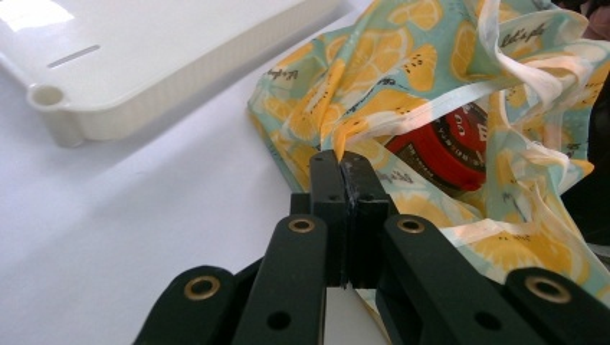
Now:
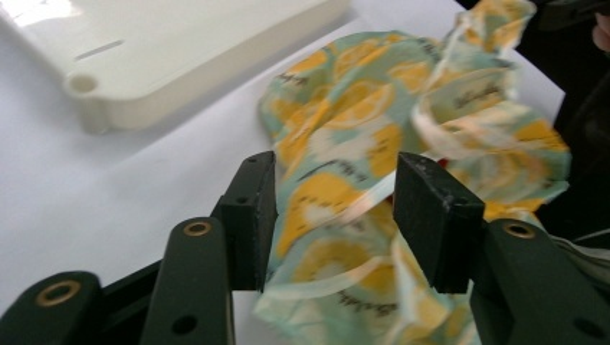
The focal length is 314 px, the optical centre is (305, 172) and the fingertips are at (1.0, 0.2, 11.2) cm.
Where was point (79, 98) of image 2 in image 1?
[45, 111]
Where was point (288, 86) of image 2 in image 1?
[279, 82]
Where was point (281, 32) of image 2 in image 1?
[267, 30]
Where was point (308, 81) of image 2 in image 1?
[300, 72]
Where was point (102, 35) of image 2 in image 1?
[79, 39]
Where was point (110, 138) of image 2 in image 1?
[86, 151]
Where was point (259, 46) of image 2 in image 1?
[245, 46]
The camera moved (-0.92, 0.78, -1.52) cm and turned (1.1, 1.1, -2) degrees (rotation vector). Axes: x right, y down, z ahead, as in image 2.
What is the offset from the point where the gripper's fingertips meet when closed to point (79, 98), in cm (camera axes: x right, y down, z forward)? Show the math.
In image 1: (45, 111)
Lens distortion: small
Corrected for the turn = (45, 111) rotated by (-1.1, -1.1, 2) degrees = (38, 107)
Shift in x = 38 - 79 = -41 px
Pixels from centre = 38 - 305 = -267 px
Depth = (focal length * move right - pixels from centre * move ahead) / shift = (314 * (-0.92) - (-267) * (-1.52)) / (-41) = (-288.88 - 405.84) / (-41) = -694.72 / (-41) = 16.9 cm
Right of the camera: about -12.3 cm
Down from the camera: about -4.1 cm
From the fingertips = (right, down, depth) - fingertips = (-12.3, -4.1, 16.9) - (1.0, 0.2, 11.2) = (-13.3, -4.3, 5.7) cm
Would the fingertips close on that exact spot? no
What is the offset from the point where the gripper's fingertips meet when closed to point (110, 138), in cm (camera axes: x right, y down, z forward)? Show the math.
In image 1: (86, 151)
Lens distortion: small
Corrected for the turn = (86, 151) rotated by (-1.1, -1.1, 2) degrees = (78, 149)
Shift in x = 78 - 110 = -32 px
Pixels from centre = 78 - 305 = -227 px
Depth = (focal length * move right - pixels from centre * move ahead) / shift = (314 * (-0.92) - (-227) * (-1.52)) / (-32) = (-288.88 - 345.04) / (-32) = -633.92 / (-32) = 19.8 cm
Right of the camera = (x - centre x) * depth / focal length = (110 - 305) * 19.8 / 314 = -12.3 cm
Down from the camera = (y - centre y) * depth / focal length = (138 - 172) * 19.8 / 314 = -2.1 cm
From the fingertips = (right, down, depth) - fingertips = (-12.3, -2.1, 19.8) - (1.0, 0.2, 11.2) = (-13.3, -2.3, 8.6) cm
Would the fingertips close on that exact spot? no
